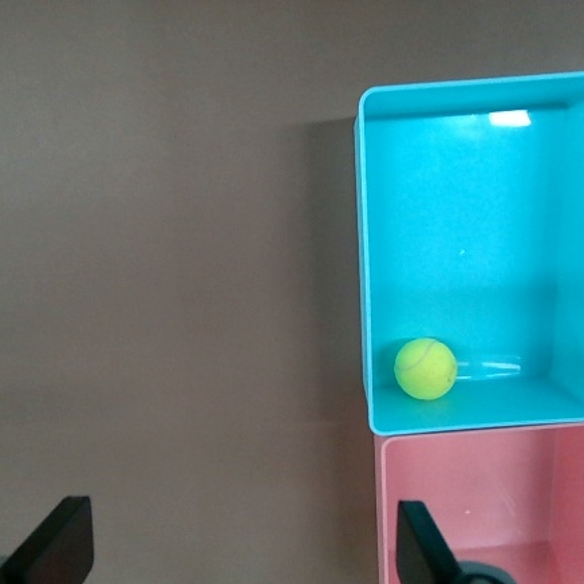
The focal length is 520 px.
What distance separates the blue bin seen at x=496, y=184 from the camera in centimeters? 54.5 centimeters
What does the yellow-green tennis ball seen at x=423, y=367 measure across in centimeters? 6.5 centimeters
